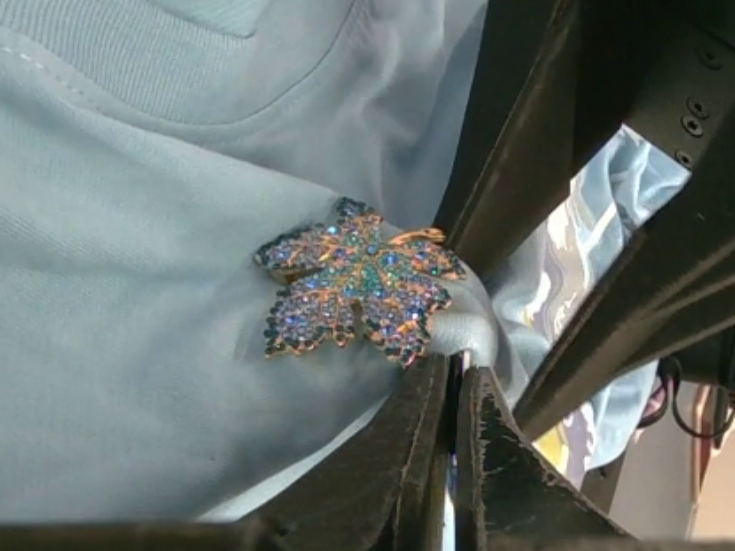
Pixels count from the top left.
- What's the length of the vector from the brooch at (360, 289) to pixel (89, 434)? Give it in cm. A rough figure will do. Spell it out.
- six centimetres
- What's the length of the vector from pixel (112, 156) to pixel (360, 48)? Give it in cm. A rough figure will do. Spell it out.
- eight centimetres
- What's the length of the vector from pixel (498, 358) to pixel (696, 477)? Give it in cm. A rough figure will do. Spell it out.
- seventy-nine centimetres
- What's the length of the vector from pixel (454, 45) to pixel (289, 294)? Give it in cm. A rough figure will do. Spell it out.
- thirteen centimetres
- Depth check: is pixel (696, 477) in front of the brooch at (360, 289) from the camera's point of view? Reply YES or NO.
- NO
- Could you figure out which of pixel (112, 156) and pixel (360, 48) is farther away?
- pixel (360, 48)
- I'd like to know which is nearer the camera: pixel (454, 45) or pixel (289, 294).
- pixel (289, 294)
